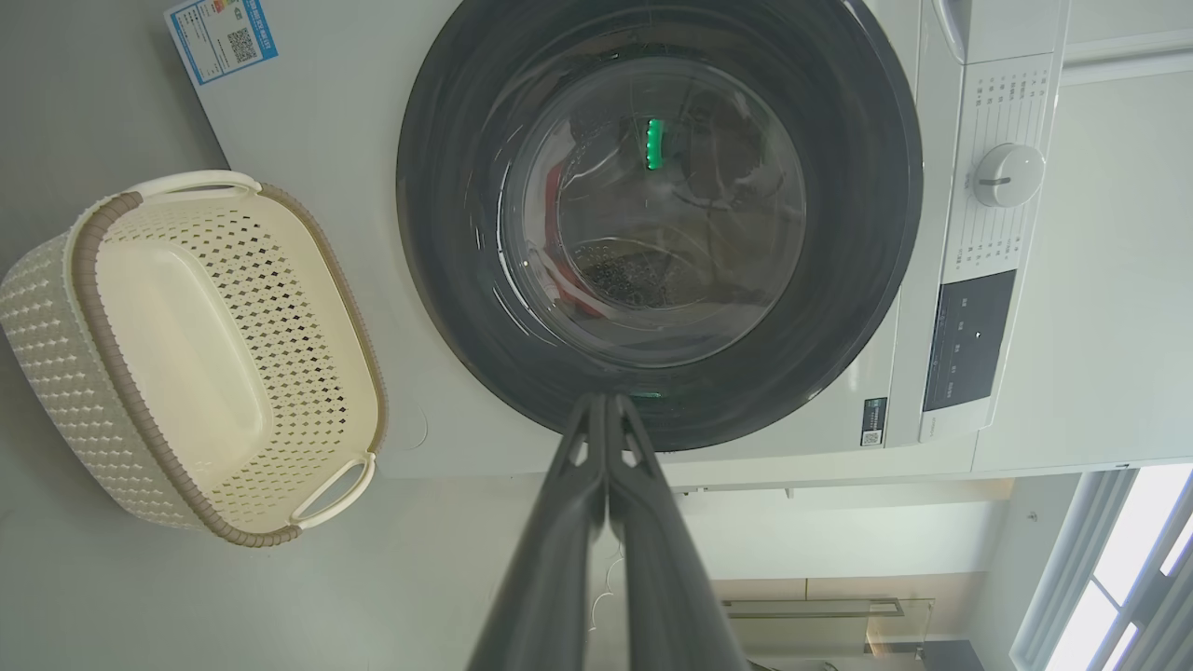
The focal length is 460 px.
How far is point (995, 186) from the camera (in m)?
0.350
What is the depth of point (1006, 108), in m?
0.331
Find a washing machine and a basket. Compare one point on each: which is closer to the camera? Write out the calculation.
Washing machine: pixel (677, 203), depth ≈ 43.5 cm
Basket: pixel (180, 320), depth ≈ 39.4 cm
Comparison: 39.4 < 43.5
Closer to the camera: basket
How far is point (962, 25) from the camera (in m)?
0.311
